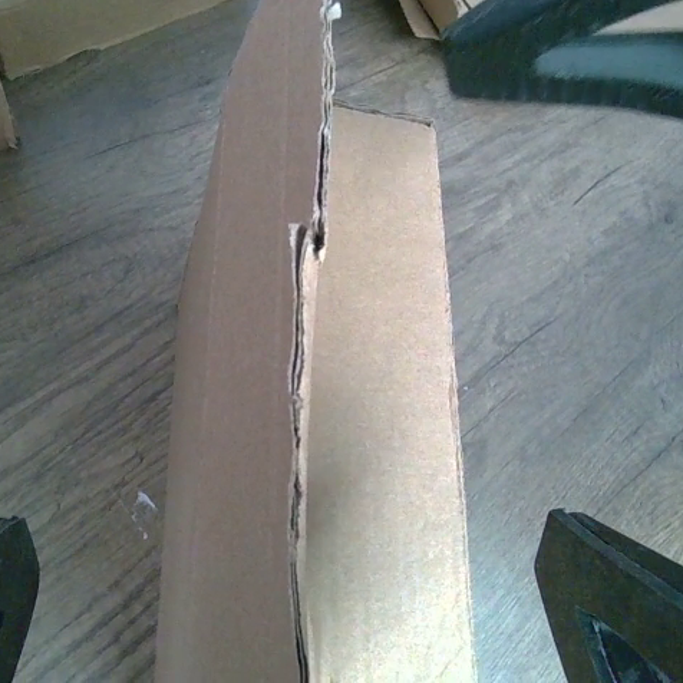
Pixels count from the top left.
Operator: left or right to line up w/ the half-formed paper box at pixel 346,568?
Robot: It's right for the half-formed paper box at pixel 346,568.
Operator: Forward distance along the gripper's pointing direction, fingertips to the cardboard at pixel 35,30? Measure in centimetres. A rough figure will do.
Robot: Approximately 28 cm.
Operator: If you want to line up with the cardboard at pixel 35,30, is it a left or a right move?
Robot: Looks like left.
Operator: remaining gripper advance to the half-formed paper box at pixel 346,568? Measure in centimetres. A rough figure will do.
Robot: I'd say 2 cm.
